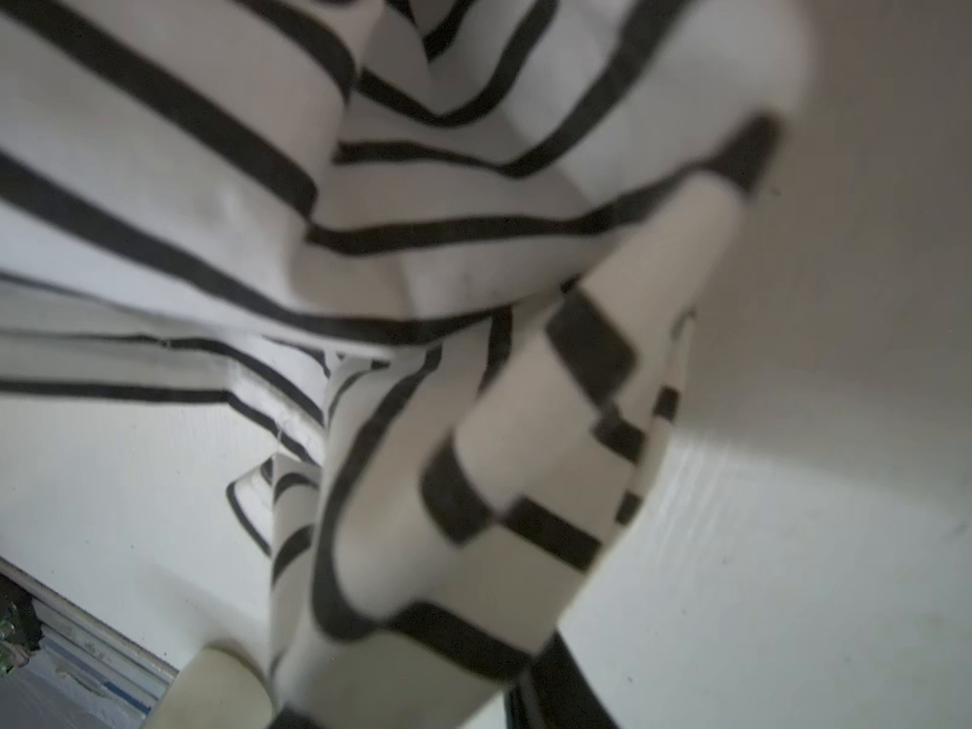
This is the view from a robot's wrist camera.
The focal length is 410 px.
### From the hand camera, give the black-striped cloth at 165,214's vertical offset from the gripper centerline. Give it in millimetres. Answer in a sentence.
The end-effector-frame vertical offset from the gripper line to the black-striped cloth at 165,214 comes out to 80 millimetres up.

### how much to nudge the hand left or right for the black-striped cloth at 165,214
Give it in millimetres. Answer in a sentence.
To be in line with the black-striped cloth at 165,214, the fingertips should slide 37 millimetres left.

